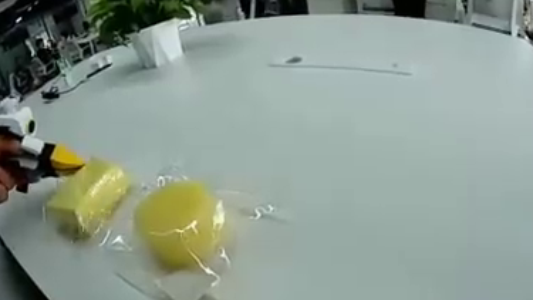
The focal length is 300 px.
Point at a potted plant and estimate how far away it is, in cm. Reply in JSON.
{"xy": [138, 12], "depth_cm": 65.4}
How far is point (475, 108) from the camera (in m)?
0.338
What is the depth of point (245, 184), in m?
0.319
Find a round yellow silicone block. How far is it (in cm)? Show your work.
Pixel: (179, 219)
Endpoints: (151, 248), (220, 201)
Span in the image = √((220 - 151)² + (248 - 201)²) = 83 px
Physical span ≈ 7.2 cm
Depth = focal length · physical span / span in the image = 300 · 7.2 / 83 = 26.0 cm
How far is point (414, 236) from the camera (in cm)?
22.2
